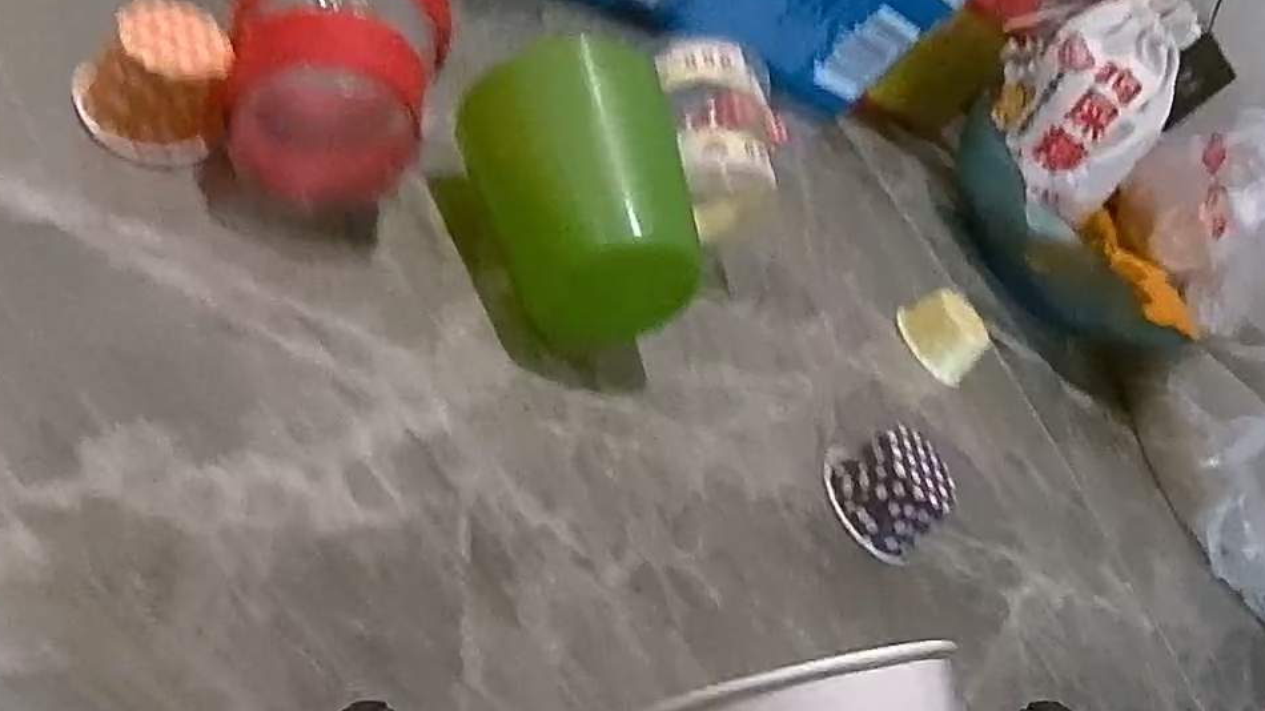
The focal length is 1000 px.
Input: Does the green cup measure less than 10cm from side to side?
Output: Yes.
